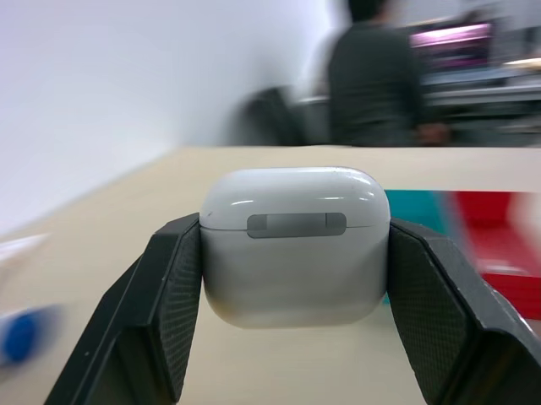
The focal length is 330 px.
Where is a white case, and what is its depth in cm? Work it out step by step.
Pixel: (294, 245)
Edges: (203, 250), (387, 245)
Size in pixels = √((387 − 203)² + (250 − 245)²) = 184 px
Actual size ≈ 4.9 cm
Distance from the camera = focal length × actual size / size in pixels = 330 × 4.9 / 184 = 8.8 cm
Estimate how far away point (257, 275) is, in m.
0.087
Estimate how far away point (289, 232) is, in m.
0.085
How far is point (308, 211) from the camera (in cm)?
8.5
